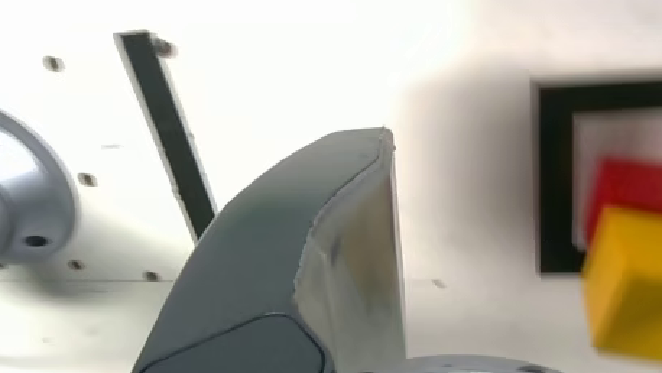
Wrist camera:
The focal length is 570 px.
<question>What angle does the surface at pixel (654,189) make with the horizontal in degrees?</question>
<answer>89</answer>
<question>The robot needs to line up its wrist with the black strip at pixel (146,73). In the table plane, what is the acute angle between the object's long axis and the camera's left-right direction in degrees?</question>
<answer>77</answer>
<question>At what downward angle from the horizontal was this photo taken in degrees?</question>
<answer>56</answer>
